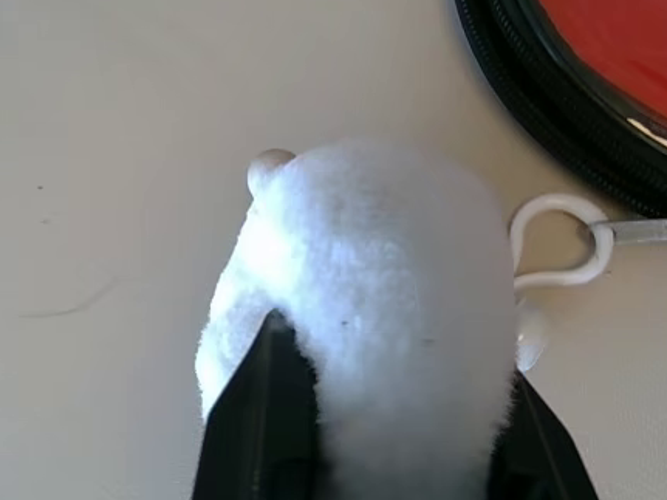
What's the z-distance of pixel (375, 336) from the camera? Answer: 96 mm
The white plush toy at (369, 285) nearer to the lens than the black zipper edging at (548, 112)? True or false? Answer: true
So how far away from us is pixel (2, 443) in this picture? Answer: 160 mm
distance camera pixel (365, 414) Answer: 92 mm
i need the depth for pixel (449, 404) Answer: 93 mm
Would you say pixel (570, 85) lies more than 80 mm from where the camera is? True or false? Answer: true
How far is pixel (624, 28) from where the picture was taken? Answer: 174 mm
Range to pixel (45, 296)? Answer: 168 mm
